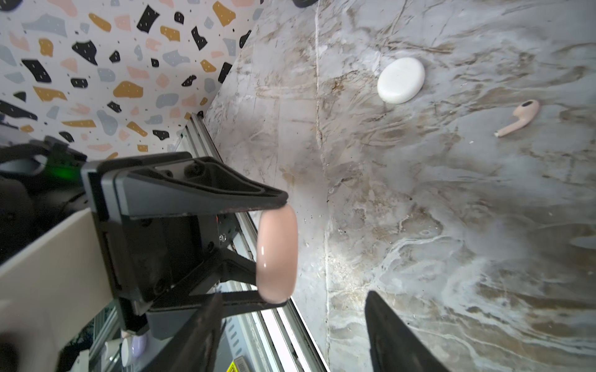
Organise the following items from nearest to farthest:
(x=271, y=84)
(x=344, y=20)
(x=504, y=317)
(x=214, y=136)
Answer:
1. (x=504, y=317)
2. (x=344, y=20)
3. (x=271, y=84)
4. (x=214, y=136)

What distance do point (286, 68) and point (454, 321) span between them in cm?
41.1

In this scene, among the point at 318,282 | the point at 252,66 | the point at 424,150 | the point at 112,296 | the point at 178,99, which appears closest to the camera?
the point at 112,296

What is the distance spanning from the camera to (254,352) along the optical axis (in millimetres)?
302

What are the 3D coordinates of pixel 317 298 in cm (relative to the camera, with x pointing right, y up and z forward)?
(3.0, -13.5, 26.3)

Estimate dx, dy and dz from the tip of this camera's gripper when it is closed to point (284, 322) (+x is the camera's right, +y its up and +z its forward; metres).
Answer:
(-0.011, -0.126, 0.189)

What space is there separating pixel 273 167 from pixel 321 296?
199 millimetres

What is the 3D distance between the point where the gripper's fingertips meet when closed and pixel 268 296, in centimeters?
1.5

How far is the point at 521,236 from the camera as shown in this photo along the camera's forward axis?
0.17 meters

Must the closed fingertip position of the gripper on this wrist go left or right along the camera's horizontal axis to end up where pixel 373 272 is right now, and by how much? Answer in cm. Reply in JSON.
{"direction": "right", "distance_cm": 8.9}

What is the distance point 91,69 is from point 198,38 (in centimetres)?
24.2

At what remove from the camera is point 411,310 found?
0.20 metres

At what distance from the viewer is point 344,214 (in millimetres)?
264

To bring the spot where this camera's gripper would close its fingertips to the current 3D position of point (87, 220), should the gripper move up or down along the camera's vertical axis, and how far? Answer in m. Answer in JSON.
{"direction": "up", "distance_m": 0.032}

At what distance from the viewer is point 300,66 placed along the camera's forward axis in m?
0.37

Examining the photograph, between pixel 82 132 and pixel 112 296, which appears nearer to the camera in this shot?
pixel 112 296

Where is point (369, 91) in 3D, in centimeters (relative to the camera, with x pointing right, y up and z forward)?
(10.1, 11.5, 27.8)

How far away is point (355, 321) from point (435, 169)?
0.576 feet

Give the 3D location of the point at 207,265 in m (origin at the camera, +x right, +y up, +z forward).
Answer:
(-0.065, -0.058, 0.158)

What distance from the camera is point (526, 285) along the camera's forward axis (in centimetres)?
16.1

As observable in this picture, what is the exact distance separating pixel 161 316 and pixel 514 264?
0.845ft

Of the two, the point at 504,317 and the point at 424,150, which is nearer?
the point at 504,317

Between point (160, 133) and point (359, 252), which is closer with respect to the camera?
point (359, 252)

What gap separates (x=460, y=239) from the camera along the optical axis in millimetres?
191

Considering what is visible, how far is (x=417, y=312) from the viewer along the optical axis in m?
0.20

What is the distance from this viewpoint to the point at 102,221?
0.369 ft

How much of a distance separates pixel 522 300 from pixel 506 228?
5.1 cm
